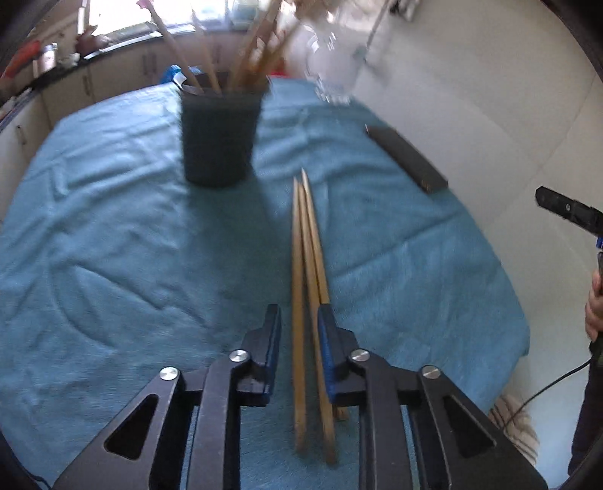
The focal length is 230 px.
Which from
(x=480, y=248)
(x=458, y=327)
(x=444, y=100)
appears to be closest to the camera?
(x=458, y=327)

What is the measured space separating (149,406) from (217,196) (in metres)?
0.190

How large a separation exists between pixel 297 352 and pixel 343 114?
41.9 centimetres

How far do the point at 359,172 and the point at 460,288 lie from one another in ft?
0.627

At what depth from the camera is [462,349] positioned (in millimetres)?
175

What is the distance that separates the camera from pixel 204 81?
0.515ft

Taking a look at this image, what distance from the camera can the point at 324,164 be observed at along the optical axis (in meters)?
0.271

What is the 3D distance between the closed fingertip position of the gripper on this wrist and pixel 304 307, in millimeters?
37

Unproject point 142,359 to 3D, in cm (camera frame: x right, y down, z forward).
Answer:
(-10.6, 7.3, 11.7)

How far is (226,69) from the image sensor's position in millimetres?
163

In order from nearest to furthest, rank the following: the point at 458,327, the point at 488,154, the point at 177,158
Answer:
1. the point at 458,327
2. the point at 177,158
3. the point at 488,154

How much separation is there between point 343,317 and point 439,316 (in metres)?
0.105

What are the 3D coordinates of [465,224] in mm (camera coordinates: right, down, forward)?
(253, -42, 288)

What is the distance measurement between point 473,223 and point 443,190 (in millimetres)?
76

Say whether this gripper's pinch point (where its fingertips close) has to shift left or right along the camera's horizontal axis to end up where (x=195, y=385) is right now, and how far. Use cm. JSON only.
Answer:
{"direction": "left", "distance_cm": 3.6}

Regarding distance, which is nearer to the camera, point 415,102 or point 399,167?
point 399,167

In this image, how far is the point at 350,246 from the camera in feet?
0.691

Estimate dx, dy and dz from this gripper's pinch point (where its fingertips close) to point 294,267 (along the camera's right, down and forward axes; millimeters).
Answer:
(-4, -22, 50)

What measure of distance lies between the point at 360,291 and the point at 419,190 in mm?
208

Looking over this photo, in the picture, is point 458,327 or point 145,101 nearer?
point 458,327

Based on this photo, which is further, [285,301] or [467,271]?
[467,271]

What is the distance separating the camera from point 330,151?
0.959 feet

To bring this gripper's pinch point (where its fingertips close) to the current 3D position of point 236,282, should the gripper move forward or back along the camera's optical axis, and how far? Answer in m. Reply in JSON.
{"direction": "forward", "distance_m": 0.036}

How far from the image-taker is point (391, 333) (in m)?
0.170

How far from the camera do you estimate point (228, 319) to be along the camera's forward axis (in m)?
0.150

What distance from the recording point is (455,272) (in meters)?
0.226

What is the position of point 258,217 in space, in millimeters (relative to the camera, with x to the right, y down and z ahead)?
(-37, -31, 205)
